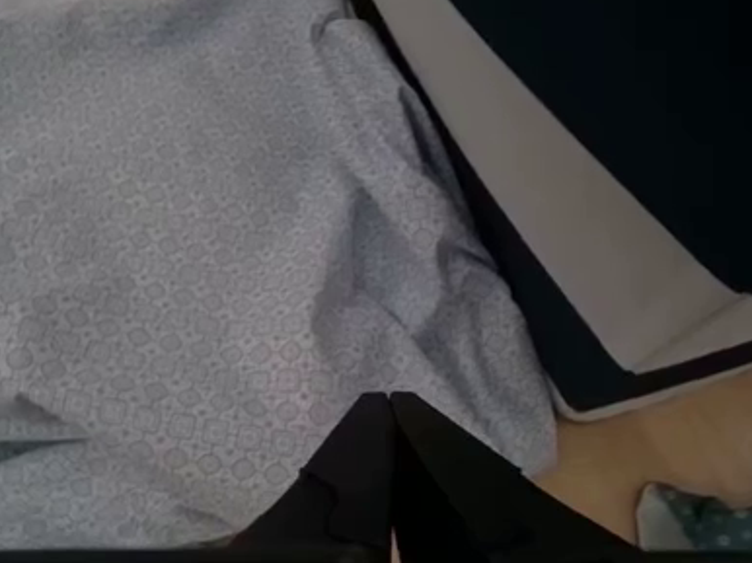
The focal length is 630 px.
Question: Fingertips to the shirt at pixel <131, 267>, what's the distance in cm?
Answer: 15.6

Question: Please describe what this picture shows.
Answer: The picture shows a light grey-blue patterned fabric spread beside a dark object with pale bands, with part of a green patterned item on a wood-coloured surface and dark gripper jaws at the bottom edge.

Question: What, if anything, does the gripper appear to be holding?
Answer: Nothing appears to be held.

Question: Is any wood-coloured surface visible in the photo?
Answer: Yes, a wood-coloured surface is visible.

